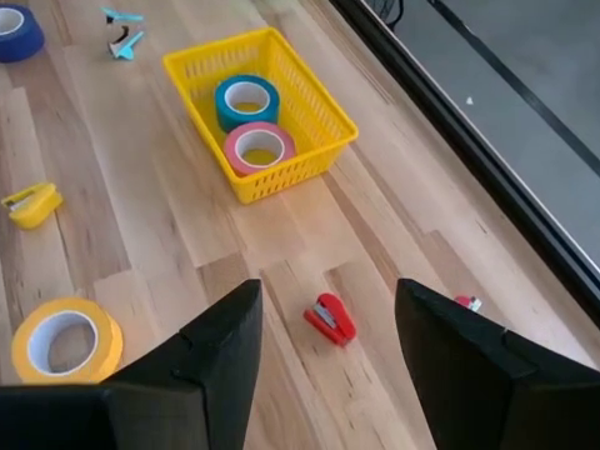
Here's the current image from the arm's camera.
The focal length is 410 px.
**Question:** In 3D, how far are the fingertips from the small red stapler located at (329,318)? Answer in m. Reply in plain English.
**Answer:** Distance from the claw tips to the small red stapler located at (329,318) is estimated at 0.193 metres.

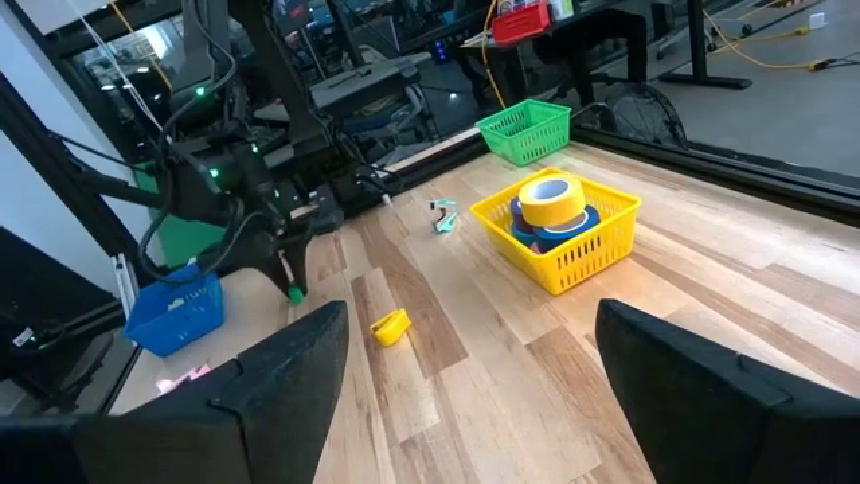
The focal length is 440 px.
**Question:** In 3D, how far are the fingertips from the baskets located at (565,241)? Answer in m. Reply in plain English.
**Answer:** Distance from the claw tips to the baskets located at (565,241) is estimated at 0.303 metres.

